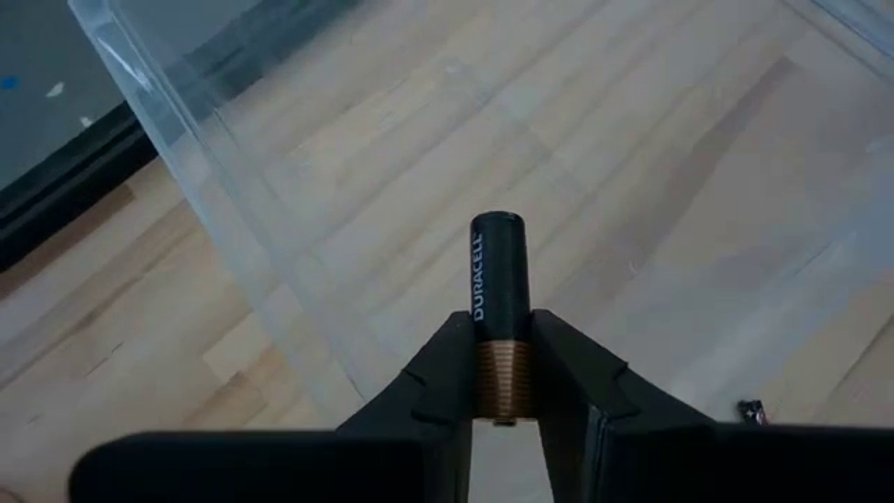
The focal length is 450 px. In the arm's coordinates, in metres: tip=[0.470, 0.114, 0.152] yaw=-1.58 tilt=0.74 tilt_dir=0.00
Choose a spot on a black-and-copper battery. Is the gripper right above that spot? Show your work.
Black-and-copper battery: pixel (499, 302)
Going straight down, the gripper lands at: (491, 334)
Error right in the image ≈ 0.001 m
Error up in the image ≈ 0.005 m
Image right, in the arm's axes = (cos(yaw), sin(yaw)) = (cos(-1.58), sin(-1.58)) = (-0.009, -1.000)
Image up, in the arm's axes = (-sin(yaw), cos(yaw)) = (1.000, -0.009)
Move = error right * image right + error up * image up = 0.001 * (-0.009, -1.000) + 0.005 * (1.000, -0.009) = (0.005, -0.001) m
Goal = tip + move = (0.470, 0.114) + (0.005, -0.001) = (0.475, 0.113) m
Length of the move = sqrt(0.005^2 + (-0.001)^2) = 0.005 m
Lined up (within 0.02 m)? 0.005 < 0.02, so yes
